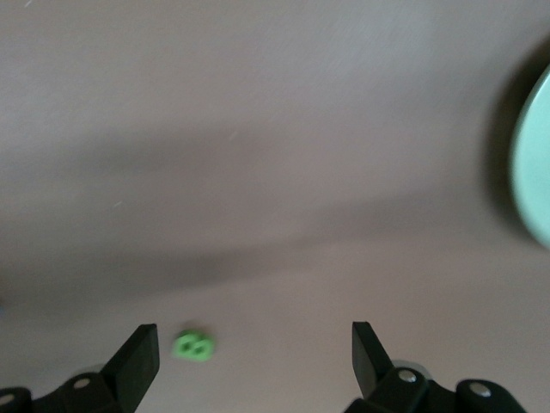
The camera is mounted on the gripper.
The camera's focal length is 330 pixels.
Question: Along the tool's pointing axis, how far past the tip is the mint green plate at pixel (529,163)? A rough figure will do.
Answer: 11 centimeters.

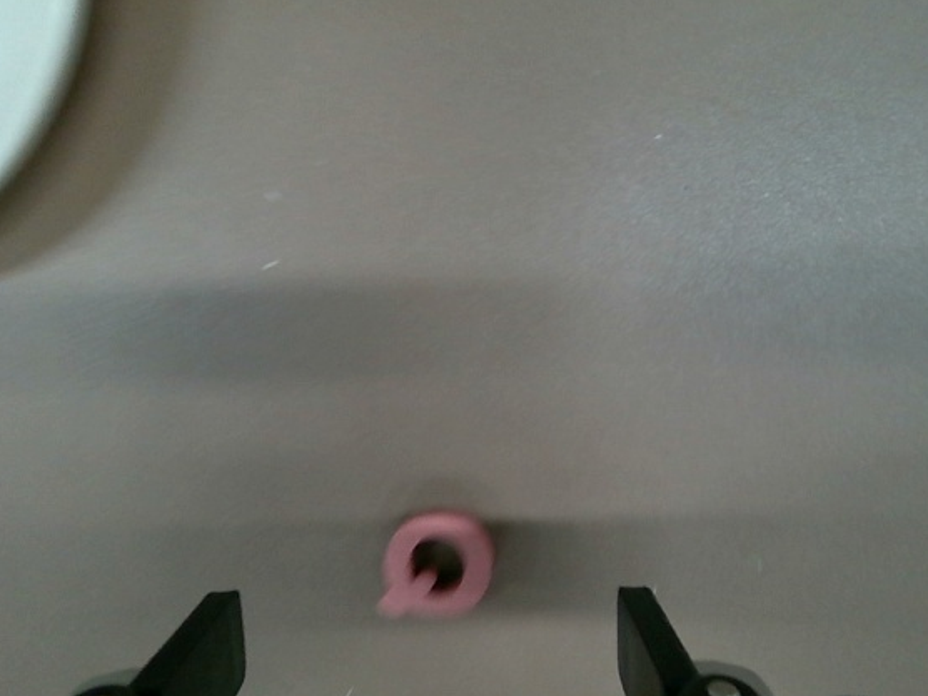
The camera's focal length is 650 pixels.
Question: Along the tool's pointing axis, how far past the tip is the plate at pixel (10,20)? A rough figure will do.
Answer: 3 centimeters.

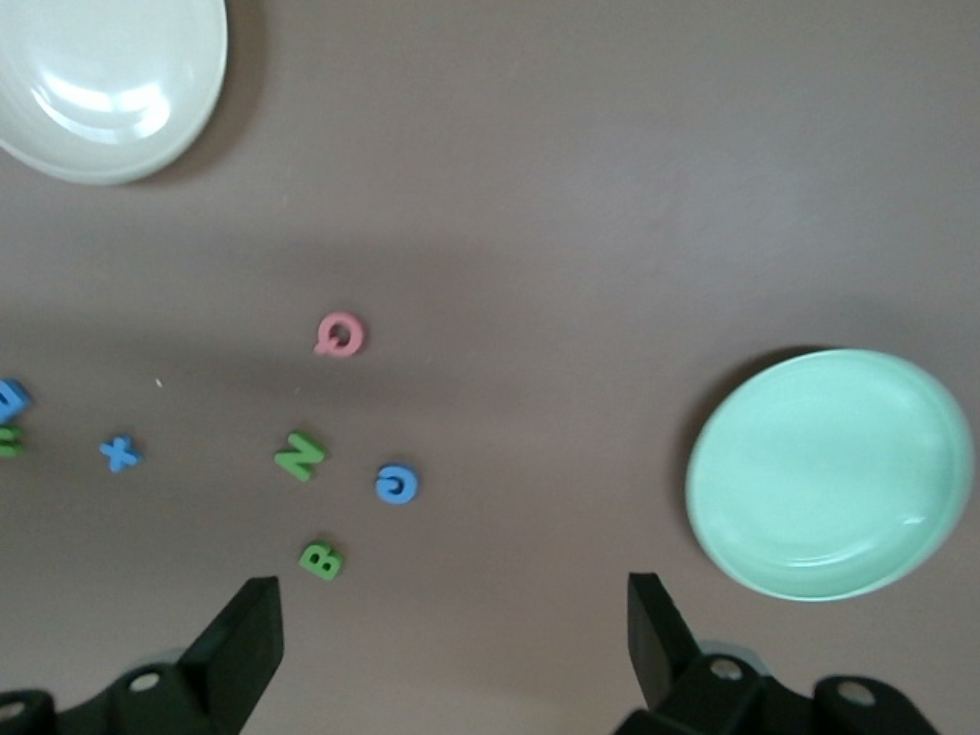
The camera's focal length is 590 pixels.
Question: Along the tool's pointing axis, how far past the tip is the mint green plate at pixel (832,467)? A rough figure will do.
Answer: 28 centimeters.

